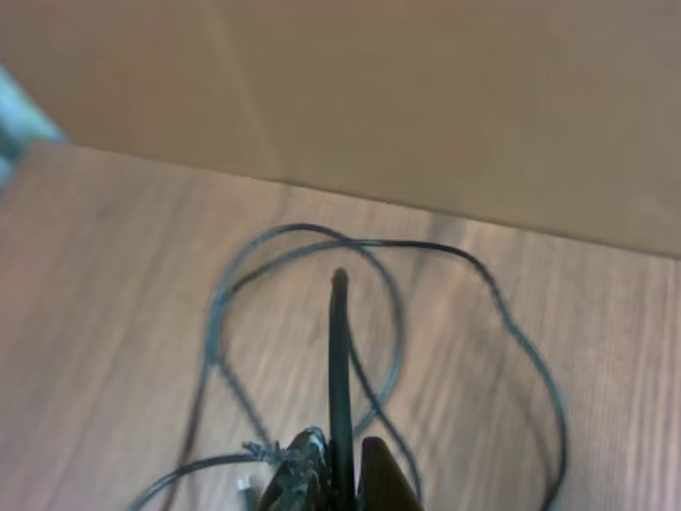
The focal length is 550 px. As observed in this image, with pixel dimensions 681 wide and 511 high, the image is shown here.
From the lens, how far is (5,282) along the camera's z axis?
439 millimetres

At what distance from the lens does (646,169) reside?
0.997ft

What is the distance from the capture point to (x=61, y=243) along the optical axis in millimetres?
448

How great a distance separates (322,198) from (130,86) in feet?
0.522

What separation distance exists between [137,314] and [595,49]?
0.346 meters

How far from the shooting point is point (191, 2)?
295 mm

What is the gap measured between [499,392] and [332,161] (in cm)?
19.7

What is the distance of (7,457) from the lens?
0.381m

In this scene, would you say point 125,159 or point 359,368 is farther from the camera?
point 125,159

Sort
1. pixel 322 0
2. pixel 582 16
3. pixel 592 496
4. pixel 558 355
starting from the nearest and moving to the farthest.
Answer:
pixel 582 16 < pixel 322 0 < pixel 592 496 < pixel 558 355

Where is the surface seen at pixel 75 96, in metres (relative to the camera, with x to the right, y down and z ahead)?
(-0.202, -0.121, 0.422)

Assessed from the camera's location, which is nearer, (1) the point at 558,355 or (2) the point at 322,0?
(2) the point at 322,0

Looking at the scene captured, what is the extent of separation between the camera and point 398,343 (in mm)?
380

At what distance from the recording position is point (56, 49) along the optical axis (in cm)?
37.2

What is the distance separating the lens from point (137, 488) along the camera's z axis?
362mm

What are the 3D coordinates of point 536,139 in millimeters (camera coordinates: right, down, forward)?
(112, -66, 309)

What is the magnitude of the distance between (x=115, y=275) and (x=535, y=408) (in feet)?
1.059

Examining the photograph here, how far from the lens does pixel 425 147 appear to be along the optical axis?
0.349m

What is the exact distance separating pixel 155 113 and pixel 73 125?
0.334 feet

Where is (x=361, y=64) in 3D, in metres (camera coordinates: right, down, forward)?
(0.012, -0.104, 0.299)

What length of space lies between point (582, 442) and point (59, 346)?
1.222 feet

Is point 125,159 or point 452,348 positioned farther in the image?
point 125,159

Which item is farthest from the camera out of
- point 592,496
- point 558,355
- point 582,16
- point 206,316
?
point 206,316
